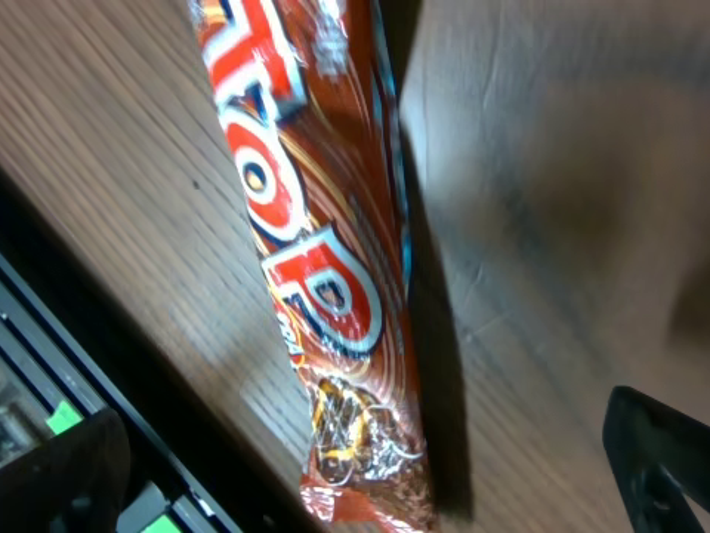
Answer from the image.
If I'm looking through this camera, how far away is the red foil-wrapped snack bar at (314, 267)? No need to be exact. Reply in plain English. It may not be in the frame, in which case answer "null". The camera is 12cm from the red foil-wrapped snack bar at (314, 267).
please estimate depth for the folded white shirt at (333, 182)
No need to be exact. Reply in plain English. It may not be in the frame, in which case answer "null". null
